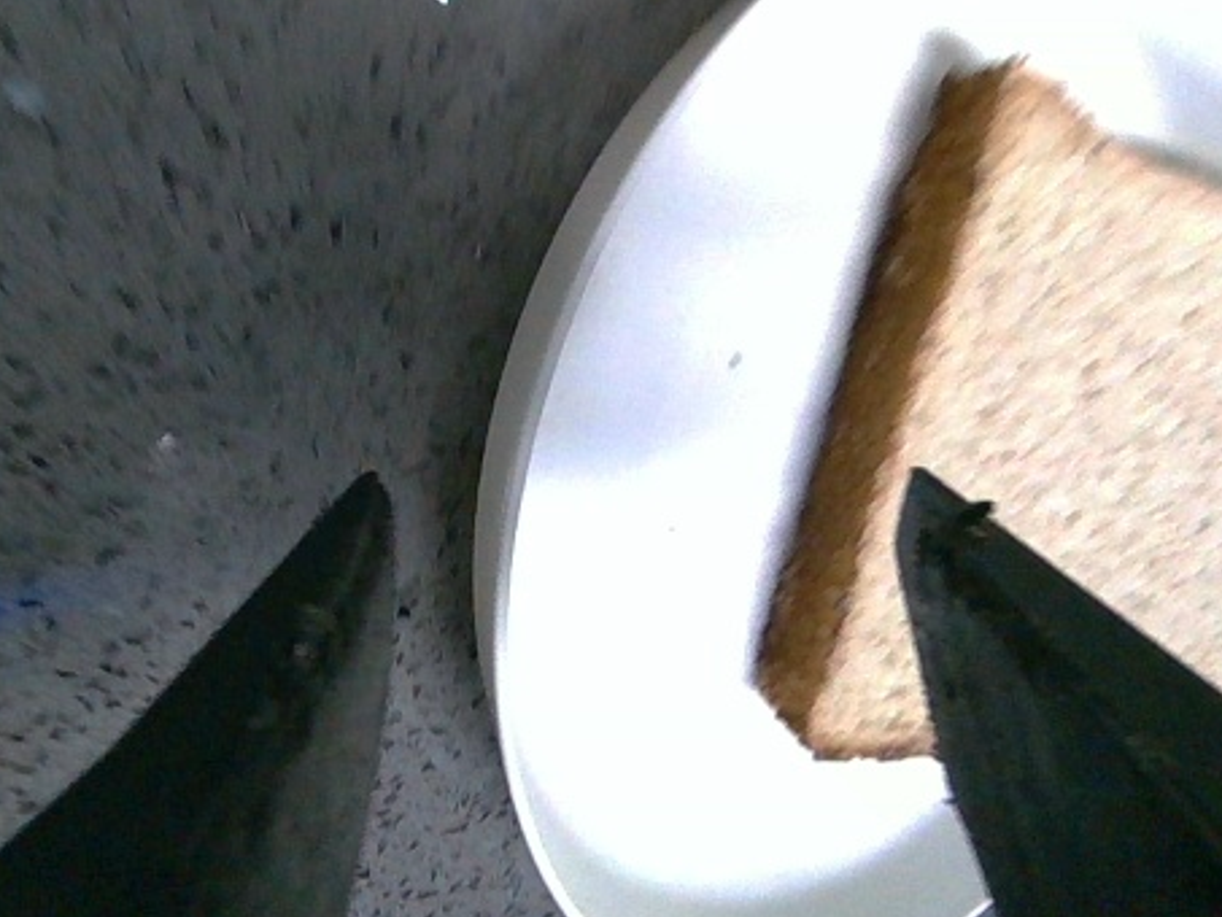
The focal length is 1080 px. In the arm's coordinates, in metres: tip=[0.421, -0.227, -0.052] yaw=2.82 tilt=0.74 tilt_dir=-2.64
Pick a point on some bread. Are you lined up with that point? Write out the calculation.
Bread: pixel (1128, 351)
Where the gripper would land if lowered vertically: (451, 456)
Error right in the picture ~ 0.120 m
Error up in the picture ~ 0.013 m
Picture right, in the arm's axes = (cos(yaw), sin(yaw)) = (cos(2.82), sin(2.82)) = (-0.949, 0.316)
Picture up, in the arm's axes = (-sin(yaw), cos(yaw)) = (-0.316, -0.949)
Move = error right * picture right + error up * picture up = 0.120 * (-0.949, 0.316) + 0.013 * (-0.316, -0.949) = (-0.118, 0.026) m
New position = tip + move = (0.421, -0.227) + (-0.118, 0.026) = (0.303, -0.201) m
Distance to move = sqrt((-0.118)**2 + 0.026**2) = 0.121 m
Lined up (within 0.02 m)? 0.121 >= 0.02, so no
